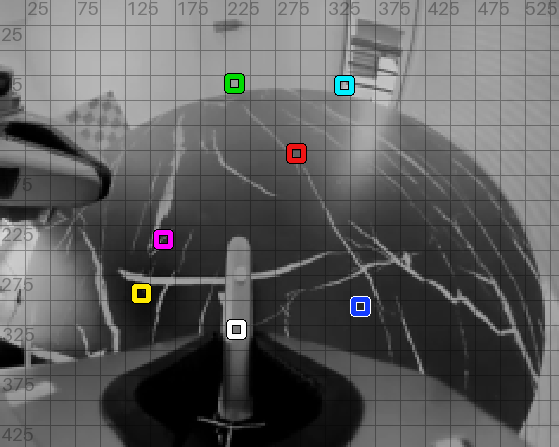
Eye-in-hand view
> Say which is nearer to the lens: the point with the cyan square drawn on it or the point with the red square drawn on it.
The point with the red square drawn on it
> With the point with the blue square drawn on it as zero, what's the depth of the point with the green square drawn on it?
117.4 cm
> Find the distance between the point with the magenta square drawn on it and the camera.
15.0 cm
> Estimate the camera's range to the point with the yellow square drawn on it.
11.4 cm
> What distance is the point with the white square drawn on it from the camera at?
9.2 cm
